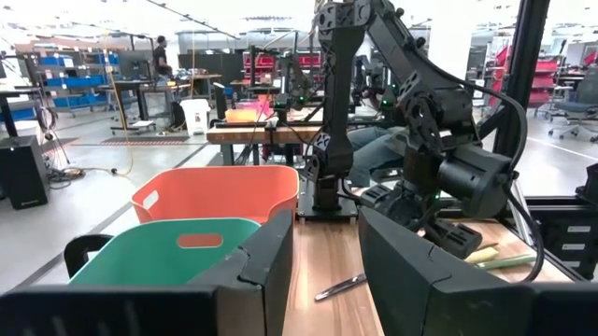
Find the depth of the point at x=144, y=116.
=> The estimated depth of the point at x=144, y=116 from the camera is 5.30 m.
Could you estimate how far the point at x=557, y=203 is from the camera?
=> The camera is separated from the point at x=557, y=203 by 0.68 m.
From where the camera is, is the point at x=19, y=225 the more distant one compared to the point at x=107, y=236? Return a boolean.
=> True
